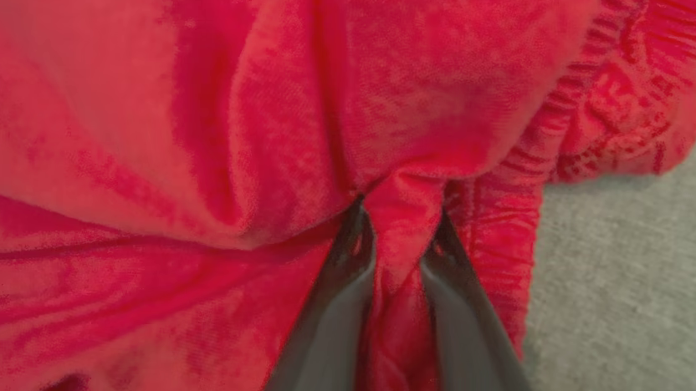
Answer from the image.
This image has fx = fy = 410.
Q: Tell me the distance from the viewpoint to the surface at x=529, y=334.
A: It's about 0.082 metres away.
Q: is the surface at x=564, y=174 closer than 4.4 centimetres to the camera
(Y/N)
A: N
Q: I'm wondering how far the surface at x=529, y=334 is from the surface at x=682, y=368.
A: About 0.029 metres, straight-line.
